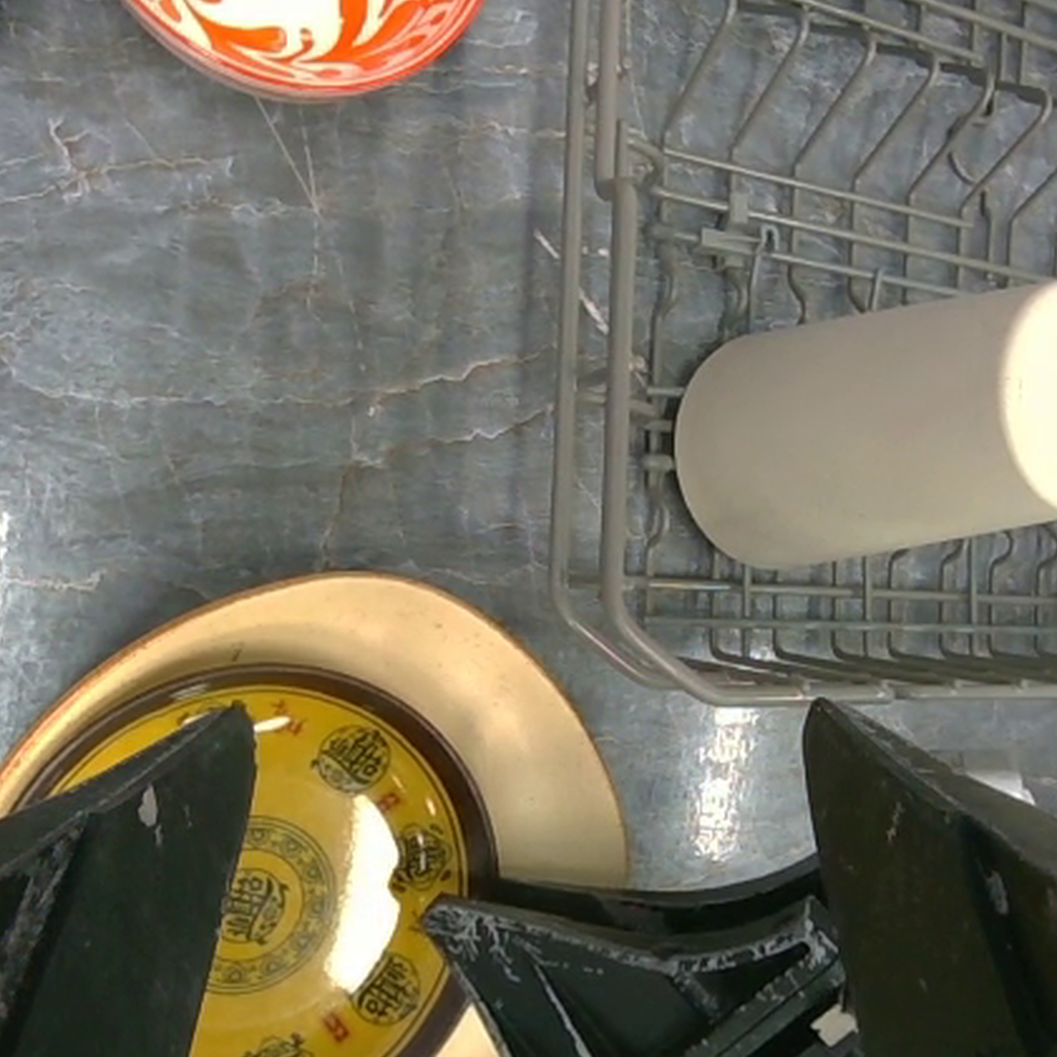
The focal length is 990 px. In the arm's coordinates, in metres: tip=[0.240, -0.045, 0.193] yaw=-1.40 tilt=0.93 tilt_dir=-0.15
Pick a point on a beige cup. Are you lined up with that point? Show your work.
Beige cup: pixel (939, 421)
Where the gripper would land if it went straight down: (322, 655)
Offset right in the image ~ 0.141 m
Offset up in the image ~ 0.063 m
Image right, in the arm's axes = (cos(yaw), sin(yaw)) = (cos(-1.40), sin(-1.40)) = (0.170, -0.985)
Image up, in the arm's axes = (-sin(yaw), cos(yaw)) = (0.985, 0.170)
Move = offset right * image right + offset up * image up = 0.141 * (0.170, -0.985) + 0.063 * (0.985, 0.170) = (0.086, -0.128) m
New position = tip + move = (0.240, -0.045) + (0.086, -0.128) = (0.326, -0.173) m
Length of the move = sqrt(0.086**2 + (-0.128)**2) = 0.154 m
Lined up (within 0.02 m)? 0.154 >= 0.02, so no
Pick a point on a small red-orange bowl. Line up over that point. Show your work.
Small red-orange bowl: pixel (285, 46)
Where the gripper would land if it went straight down: (322, 655)
Offset right in the image ~ -0.010 m
Offset up in the image ~ 0.181 m
Image right, in the arm's axes = (cos(yaw), sin(yaw)) = (cos(-1.40), sin(-1.40)) = (0.170, -0.985)
Image up, in the arm's axes = (-sin(yaw), cos(yaw)) = (0.985, 0.170)
Move = offset right * image right + offset up * image up = -0.010 * (0.170, -0.985) + 0.181 * (0.985, 0.170) = (0.177, 0.041) m
New position = tip + move = (0.240, -0.045) + (0.177, 0.041) = (0.417, -0.004) m
Length of the move = sqrt(0.177**2 + 0.041**2) = 0.182 m
Lined up to begin with (within 0.02 m)? 0.182 >= 0.02, so no
